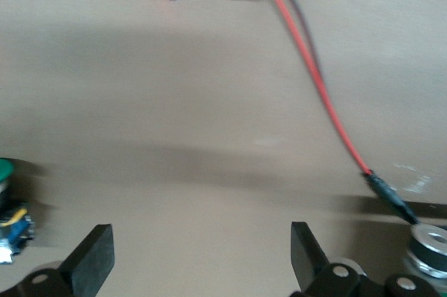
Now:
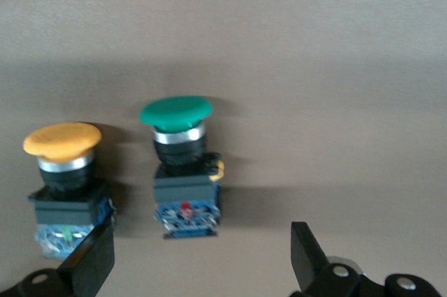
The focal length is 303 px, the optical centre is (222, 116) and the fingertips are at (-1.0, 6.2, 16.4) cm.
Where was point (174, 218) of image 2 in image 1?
out of view
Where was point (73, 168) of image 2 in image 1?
out of view
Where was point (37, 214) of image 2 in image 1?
out of view
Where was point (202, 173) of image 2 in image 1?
out of view
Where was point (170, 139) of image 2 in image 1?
out of view
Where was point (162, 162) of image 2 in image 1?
out of view
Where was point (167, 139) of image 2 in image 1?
out of view
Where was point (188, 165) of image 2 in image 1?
out of view
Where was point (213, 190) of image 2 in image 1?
[13, 230]
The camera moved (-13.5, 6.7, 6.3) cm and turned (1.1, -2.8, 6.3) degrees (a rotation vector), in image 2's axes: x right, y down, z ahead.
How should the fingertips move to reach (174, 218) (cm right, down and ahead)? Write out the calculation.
Same point in image 1: out of view, so can't triangulate
Estimated depth ≈ 17.2 cm
Right of the camera = (x − centre x) × depth ÷ focal length = (174 − 222) × 17.2 ÷ 303 = -2.7 cm
Down from the camera = (y − centre y) × depth ÷ focal length = (218 − 116) × 17.2 ÷ 303 = 5.8 cm
From the fingertips = (right, down, depth) − fingertips = (-2.7, 5.8, 17.2) − (-1.0, 6.2, 16.4) = (-1.7, -0.4, 0.8) cm
Between the fingers? maybe
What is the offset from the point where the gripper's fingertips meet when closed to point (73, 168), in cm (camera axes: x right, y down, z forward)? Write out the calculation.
Same point in image 1: out of view, so can't triangulate
Estimated depth ≈ 16.8 cm
Right of the camera = (x − centre x) × depth ÷ focal length = (73 − 222) × 16.8 ÷ 303 = -8.3 cm
Down from the camera = (y − centre y) × depth ÷ focal length = (168 − 116) × 16.8 ÷ 303 = 2.9 cm
From the fingertips = (right, down, depth) − fingertips = (-8.3, 2.9, 16.8) − (-1.0, 6.2, 16.4) = (-7.3, -3.3, 0.4) cm
Between the fingers? no
